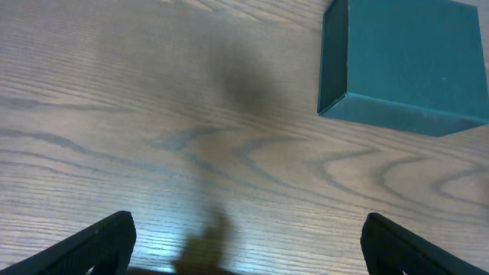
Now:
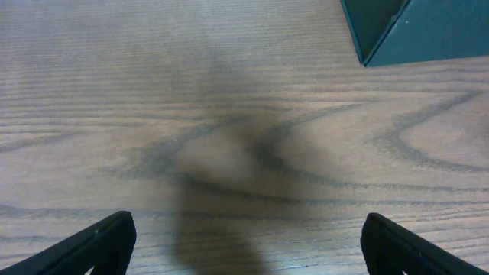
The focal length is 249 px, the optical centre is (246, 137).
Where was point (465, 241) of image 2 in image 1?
[335, 229]
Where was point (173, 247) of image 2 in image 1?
[178, 195]
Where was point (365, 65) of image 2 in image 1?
[319, 115]
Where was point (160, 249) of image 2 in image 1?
[169, 194]
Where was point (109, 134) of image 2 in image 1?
[149, 116]
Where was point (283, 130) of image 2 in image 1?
[257, 142]
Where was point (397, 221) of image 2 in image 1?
[304, 210]
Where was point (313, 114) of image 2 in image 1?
[278, 138]
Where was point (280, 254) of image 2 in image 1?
[236, 212]
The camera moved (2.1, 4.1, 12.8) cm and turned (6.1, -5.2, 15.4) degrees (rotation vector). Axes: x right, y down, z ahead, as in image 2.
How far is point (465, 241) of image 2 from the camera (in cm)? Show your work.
Same point in image 1: (335, 229)
Lens distortion: small
Without the rotation = (335, 229) rotated by (-6.1, 5.2, -15.4) degrees = (393, 232)
Disparity in x = 393 − 465 = -72 px
Pixels from centre = 393 − 246 = 147 px
Depth = (focal length × move right − pixels from centre × move ahead) ÷ disparity = (249 × 2.1 − 147 × 12.8) ÷ (-72) = (522.9 − 1881.6) ÷ (-72) = -1358.7 ÷ (-72) = 18.9 cm
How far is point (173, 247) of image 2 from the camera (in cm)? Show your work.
Same point in image 1: (178, 195)
Lens distortion: small
Without the rotation = (178, 195) rotated by (-6.1, 5.2, -15.4) degrees = (221, 236)
Disparity in x = 221 − 173 = 48 px
Pixels from centre = 221 − 246 = -25 px
Depth = (focal length × move right − pixels from centre × move ahead) ÷ disparity = (249 × 2.1 − (-25) × 12.8) ÷ 48 = (522.9 − (-320)) ÷ 48 = 842.9 ÷ 48 = 17.6 cm
